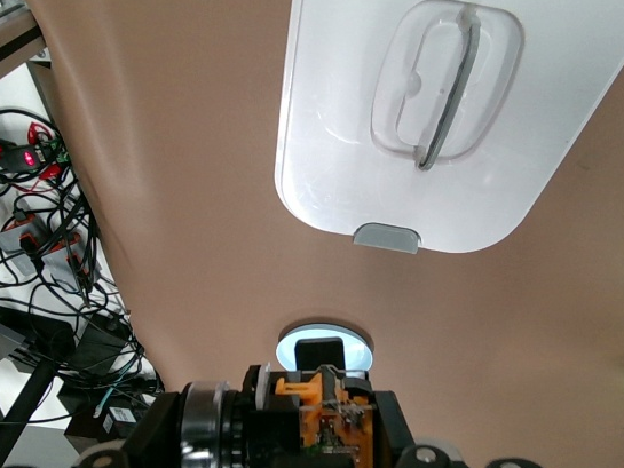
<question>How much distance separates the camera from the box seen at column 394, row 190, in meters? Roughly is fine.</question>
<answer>0.40 m.</answer>
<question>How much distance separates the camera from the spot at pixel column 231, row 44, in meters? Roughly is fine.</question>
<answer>0.48 m.</answer>
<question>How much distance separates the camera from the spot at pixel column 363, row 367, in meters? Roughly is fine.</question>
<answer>0.83 m.</answer>
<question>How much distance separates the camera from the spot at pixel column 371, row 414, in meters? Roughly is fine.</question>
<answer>0.14 m.</answer>
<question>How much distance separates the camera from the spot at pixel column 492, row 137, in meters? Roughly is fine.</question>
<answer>0.36 m.</answer>
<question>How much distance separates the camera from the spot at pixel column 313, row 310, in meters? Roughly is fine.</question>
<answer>0.76 m.</answer>
